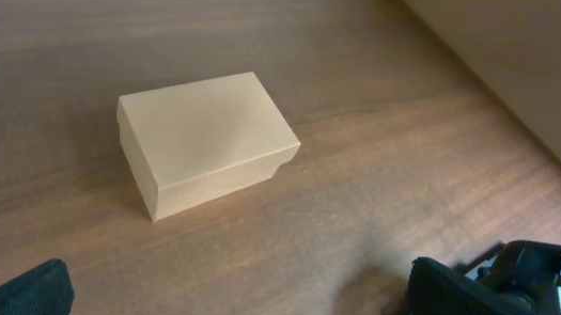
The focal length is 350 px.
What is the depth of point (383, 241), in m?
0.537
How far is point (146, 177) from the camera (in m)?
0.404
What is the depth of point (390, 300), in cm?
48.7
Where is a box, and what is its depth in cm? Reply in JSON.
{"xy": [208, 140], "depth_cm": 41.9}
